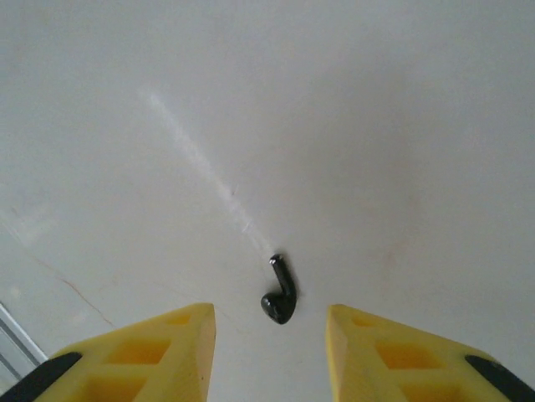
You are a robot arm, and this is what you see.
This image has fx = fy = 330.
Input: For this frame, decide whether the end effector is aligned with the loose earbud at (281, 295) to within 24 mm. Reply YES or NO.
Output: NO.
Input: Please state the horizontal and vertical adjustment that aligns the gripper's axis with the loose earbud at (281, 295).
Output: Right 0.6 cm / down 3.8 cm.
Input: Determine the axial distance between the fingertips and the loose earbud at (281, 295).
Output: 5.1 cm.
